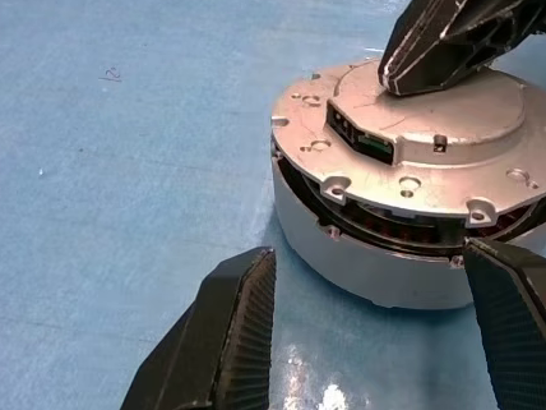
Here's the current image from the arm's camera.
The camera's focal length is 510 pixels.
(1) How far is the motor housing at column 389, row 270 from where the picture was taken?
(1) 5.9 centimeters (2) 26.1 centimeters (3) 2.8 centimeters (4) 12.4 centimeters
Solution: 4
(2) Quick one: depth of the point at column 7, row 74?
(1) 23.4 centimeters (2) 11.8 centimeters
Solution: 1
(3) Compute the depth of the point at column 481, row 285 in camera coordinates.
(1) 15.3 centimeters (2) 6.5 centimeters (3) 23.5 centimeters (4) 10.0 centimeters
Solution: 4
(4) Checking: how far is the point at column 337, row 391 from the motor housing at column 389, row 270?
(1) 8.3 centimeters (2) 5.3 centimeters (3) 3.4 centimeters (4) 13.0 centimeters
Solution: 3
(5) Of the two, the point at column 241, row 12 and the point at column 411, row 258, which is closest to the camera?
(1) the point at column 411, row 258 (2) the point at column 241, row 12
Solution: 1
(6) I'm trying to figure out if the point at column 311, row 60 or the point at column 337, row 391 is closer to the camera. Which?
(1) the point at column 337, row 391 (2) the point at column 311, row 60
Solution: 1
